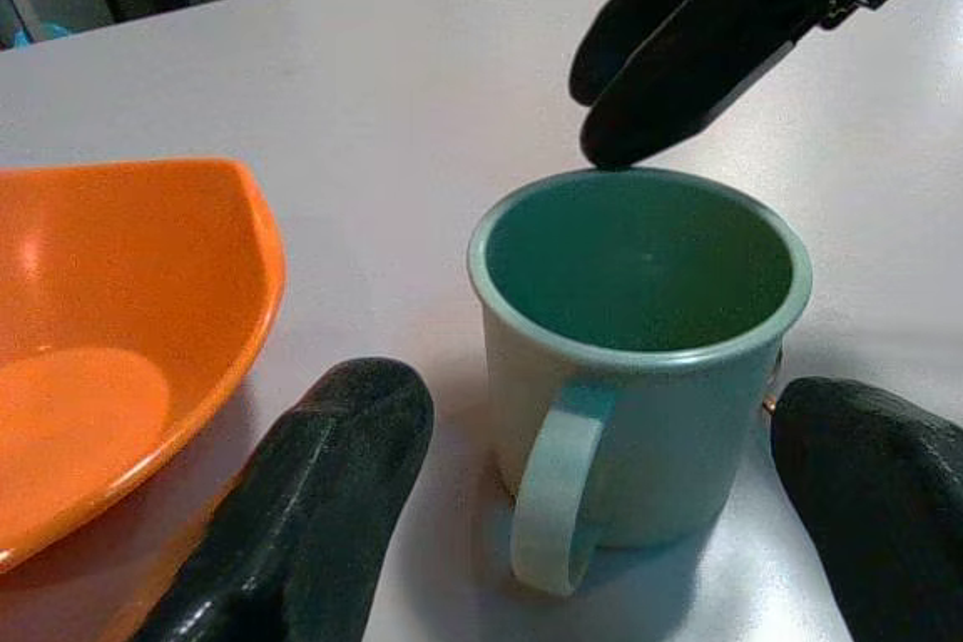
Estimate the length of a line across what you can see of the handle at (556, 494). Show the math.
True span ≈ 4.5 cm
Edges: (539, 588), (576, 386)
Span in pixels = sqrt((576 - 539)^2 + (588 - 386)^2) = 205 px
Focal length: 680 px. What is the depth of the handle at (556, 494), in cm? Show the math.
Depth = focal length * true span / span in pixels = 680 * 4.5 / 205 = 14.9 cm
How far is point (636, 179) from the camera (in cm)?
19.6
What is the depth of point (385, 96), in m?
0.427
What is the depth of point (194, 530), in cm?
6.1
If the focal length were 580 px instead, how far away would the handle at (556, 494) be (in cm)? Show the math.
Depth = focal length * true span / span in pixels = 580 * 4.5 / 205 = 12.7 cm
